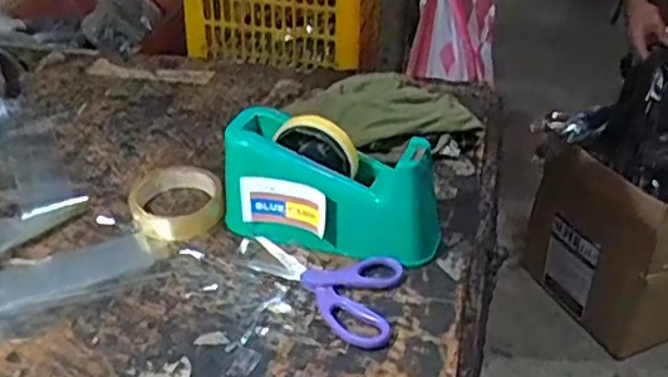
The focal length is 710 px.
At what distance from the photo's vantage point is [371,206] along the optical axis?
600mm

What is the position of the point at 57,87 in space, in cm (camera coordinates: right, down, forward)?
(-35.0, -12.8, 89.3)

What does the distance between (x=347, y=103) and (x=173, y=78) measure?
0.917ft

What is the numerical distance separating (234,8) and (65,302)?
0.54 meters

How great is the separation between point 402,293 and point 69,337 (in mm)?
276

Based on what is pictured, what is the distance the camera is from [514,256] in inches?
62.18

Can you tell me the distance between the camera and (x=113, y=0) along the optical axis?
3.781ft

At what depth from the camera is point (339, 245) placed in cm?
63.1

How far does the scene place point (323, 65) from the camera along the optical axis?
40.01 inches

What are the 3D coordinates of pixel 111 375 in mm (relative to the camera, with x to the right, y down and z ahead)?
(-172, 144, 544)

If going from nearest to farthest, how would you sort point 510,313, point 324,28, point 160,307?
1. point 160,307
2. point 324,28
3. point 510,313

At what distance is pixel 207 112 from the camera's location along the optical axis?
2.723 feet

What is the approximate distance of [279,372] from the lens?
0.54 meters

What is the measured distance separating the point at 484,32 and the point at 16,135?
1.968 feet

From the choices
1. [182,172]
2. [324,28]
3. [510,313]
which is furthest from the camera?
[510,313]

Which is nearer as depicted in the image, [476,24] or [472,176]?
[472,176]

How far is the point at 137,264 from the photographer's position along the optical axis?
0.64 m

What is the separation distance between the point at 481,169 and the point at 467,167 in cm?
1.6

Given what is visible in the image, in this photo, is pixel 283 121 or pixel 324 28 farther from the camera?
pixel 324 28

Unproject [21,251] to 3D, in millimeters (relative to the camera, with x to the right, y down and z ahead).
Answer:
(-287, 58, 651)

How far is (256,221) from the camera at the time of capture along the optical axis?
0.64 meters

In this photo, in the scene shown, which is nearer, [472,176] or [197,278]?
[197,278]

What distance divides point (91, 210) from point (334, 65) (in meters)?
0.43
